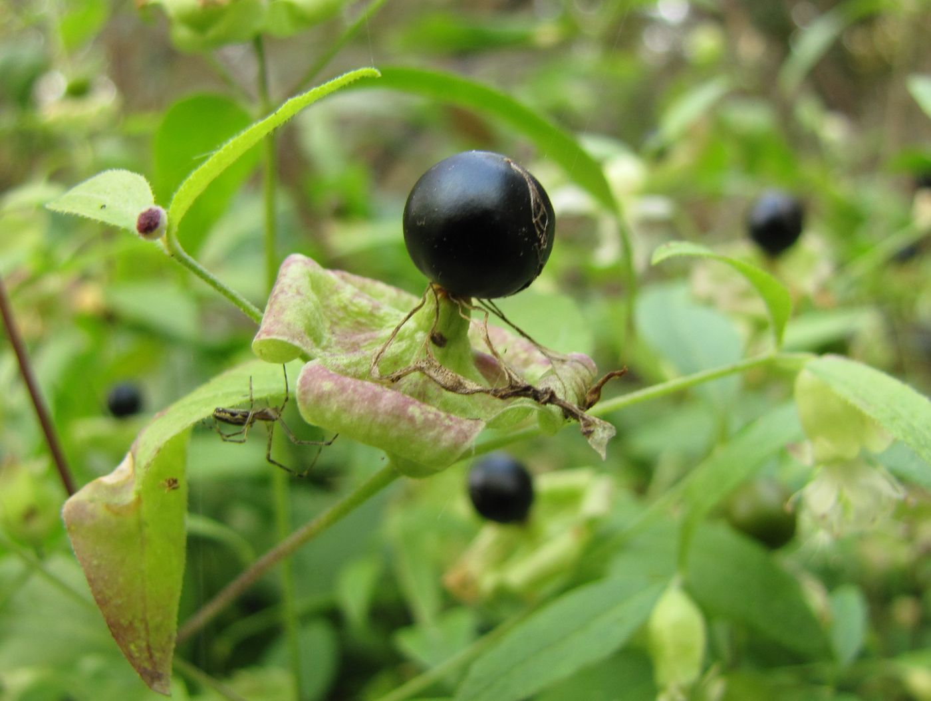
Need the farther of the pointed green leaf at (151, 522) and pixel (771, 602) from the camera. -> pixel (771, 602)
Need the farther of the green leaf at (507, 116) and the curled leaf at (414, 367) from the camera. -> green leaf
How far away from the viewer does the thin plant stem at (656, 392) sit (meters)? -> 0.072
